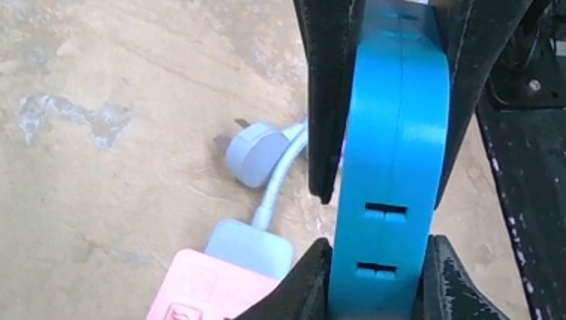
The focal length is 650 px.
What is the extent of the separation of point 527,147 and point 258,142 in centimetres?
20.4

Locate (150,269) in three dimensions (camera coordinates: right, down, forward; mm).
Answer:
(-67, 57, 361)

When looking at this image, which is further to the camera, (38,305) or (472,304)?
(38,305)

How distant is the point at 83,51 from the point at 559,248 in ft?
1.078

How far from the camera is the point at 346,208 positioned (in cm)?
11.2

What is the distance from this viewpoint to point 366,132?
10.7 cm

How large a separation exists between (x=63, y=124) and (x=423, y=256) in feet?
1.032

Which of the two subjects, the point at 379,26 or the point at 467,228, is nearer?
the point at 379,26

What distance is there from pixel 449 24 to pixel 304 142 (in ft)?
0.916

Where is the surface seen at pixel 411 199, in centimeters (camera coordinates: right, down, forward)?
(2.2, 0.7, 10.9)

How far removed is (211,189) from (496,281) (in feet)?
0.608

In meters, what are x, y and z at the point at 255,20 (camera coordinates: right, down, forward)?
(-0.017, -0.096, 0.454)

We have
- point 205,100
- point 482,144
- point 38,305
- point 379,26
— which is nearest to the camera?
point 379,26

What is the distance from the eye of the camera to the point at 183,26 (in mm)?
440

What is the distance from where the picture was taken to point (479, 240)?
40.8cm

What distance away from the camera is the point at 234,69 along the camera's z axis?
17.00 inches

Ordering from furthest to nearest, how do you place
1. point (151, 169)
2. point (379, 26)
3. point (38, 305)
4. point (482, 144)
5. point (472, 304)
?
1. point (482, 144)
2. point (151, 169)
3. point (38, 305)
4. point (379, 26)
5. point (472, 304)

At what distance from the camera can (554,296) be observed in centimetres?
39.6

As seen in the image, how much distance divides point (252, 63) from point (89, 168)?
0.122m

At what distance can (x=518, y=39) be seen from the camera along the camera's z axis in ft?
1.545

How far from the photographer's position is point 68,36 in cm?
41.8

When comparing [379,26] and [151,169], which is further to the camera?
[151,169]

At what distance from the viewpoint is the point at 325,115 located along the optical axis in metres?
0.124
